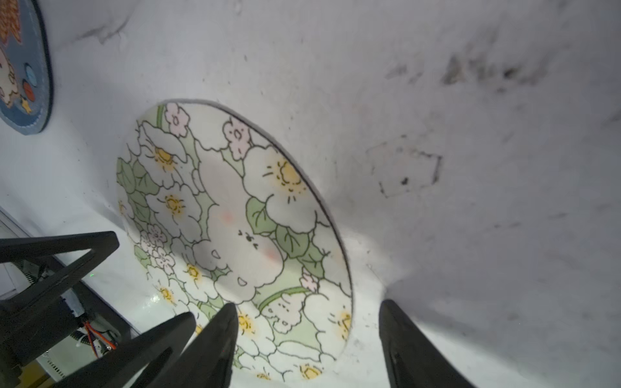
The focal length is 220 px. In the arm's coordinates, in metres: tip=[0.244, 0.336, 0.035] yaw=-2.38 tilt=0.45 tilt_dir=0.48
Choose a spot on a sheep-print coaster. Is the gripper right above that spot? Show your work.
Sheep-print coaster: pixel (234, 237)
Where the gripper would land: (323, 286)
Offset right in the picture ~ -0.055 m
Offset up in the picture ~ 0.013 m
Picture right, in the arm's axes = (cos(yaw), sin(yaw)) = (cos(-2.38), sin(-2.38)) = (-0.724, -0.690)
Picture up, in the arm's axes = (-sin(yaw), cos(yaw)) = (0.690, -0.724)
Move = offset right * picture right + offset up * picture up = -0.055 * (-0.724, -0.690) + 0.013 * (0.690, -0.724) = (0.049, 0.029) m
New position = tip + move = (0.244, 0.336) + (0.049, 0.029) = (0.293, 0.365) m
Length of the move = sqrt(0.049**2 + 0.029**2) = 0.057 m
Lined up (within 0.02 m)? 0.057 >= 0.02, so no
